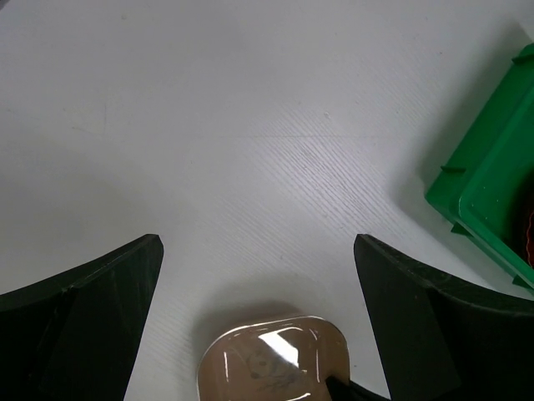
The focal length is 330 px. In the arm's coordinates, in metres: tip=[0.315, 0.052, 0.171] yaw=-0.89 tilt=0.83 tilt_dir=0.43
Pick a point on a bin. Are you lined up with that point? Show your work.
Bin: pixel (488, 184)
Spot straight below the gripper: (216, 207)
Gap right in the image ≈ 0.317 m
Gap up in the image ≈ 0.018 m
Image right, in the arm's axes = (cos(yaw), sin(yaw)) = (cos(-0.89), sin(-0.89)) = (0.629, -0.777)
Image up, in the arm's axes = (-sin(yaw), cos(yaw)) = (0.777, 0.629)
Move = gap right × image right + gap up × image up = 0.317 × (0.629, -0.777) + 0.018 × (0.777, 0.629) = (0.213, -0.235) m
New position = tip + move = (0.315, 0.052) + (0.213, -0.235) = (0.528, -0.183) m
Distance to move = √(0.213² + (-0.235)²) = 0.317 m
Lined up (within 0.02 m)? 0.317 ≥ 0.02, so no
